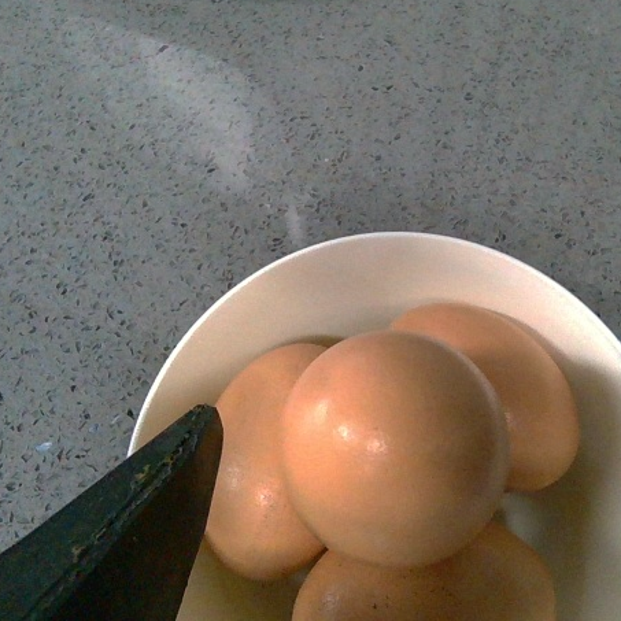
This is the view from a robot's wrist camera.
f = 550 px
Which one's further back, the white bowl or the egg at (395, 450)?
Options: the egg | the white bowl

the white bowl

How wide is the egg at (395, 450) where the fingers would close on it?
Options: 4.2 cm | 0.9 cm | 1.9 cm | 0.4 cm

4.2 cm

